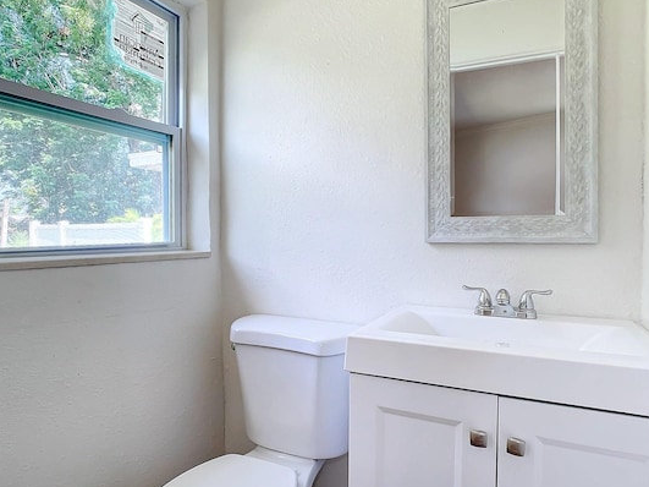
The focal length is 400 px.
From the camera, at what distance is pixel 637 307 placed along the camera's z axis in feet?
3.46

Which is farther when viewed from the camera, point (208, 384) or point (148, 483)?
point (208, 384)

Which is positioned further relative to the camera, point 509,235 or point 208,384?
point 208,384

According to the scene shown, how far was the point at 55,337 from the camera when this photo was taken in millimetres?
1052

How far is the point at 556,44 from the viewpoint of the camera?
109 cm

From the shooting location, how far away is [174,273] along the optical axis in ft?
4.59

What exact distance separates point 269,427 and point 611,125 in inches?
52.8

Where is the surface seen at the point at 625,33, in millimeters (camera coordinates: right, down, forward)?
(798, -557, 1023)

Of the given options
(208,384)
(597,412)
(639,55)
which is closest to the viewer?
(597,412)

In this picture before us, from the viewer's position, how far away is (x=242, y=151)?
5.13 feet

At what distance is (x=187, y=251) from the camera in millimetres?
1505

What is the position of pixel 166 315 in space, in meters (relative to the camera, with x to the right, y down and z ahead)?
(-0.54, 0.24, 1.37)

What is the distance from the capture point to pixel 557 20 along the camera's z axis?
3.56ft

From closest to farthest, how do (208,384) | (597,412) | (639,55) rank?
(597,412)
(639,55)
(208,384)

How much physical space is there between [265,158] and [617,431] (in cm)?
129

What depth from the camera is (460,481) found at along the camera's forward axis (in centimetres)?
86

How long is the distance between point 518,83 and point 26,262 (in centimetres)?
141

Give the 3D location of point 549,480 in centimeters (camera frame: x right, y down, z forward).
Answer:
(44, 46, 79)

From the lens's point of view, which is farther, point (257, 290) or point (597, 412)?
point (257, 290)

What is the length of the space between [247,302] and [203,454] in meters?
0.59

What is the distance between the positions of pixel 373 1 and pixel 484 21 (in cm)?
38

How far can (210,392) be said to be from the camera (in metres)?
1.57

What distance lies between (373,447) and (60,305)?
877mm
